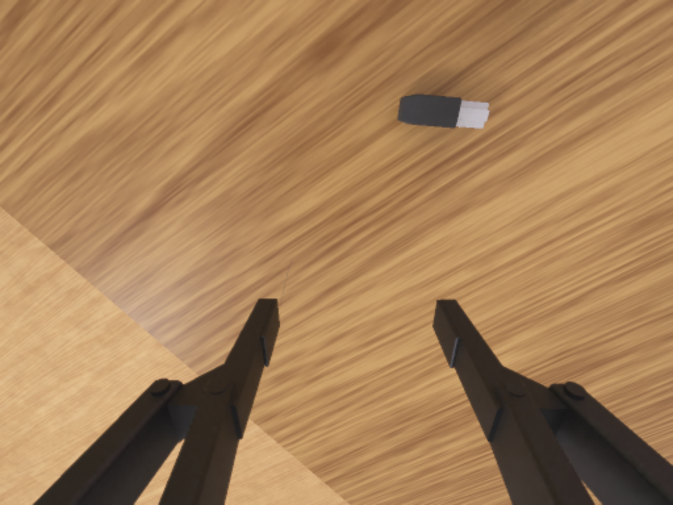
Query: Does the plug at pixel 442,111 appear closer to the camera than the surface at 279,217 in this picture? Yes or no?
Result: yes
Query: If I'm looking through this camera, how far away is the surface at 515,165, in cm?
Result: ~17.0 cm
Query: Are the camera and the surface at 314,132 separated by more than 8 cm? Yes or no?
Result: yes
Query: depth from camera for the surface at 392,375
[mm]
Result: ~233 mm
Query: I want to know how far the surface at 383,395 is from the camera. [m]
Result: ~0.242 m
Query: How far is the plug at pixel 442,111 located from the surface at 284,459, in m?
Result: ~1.560 m
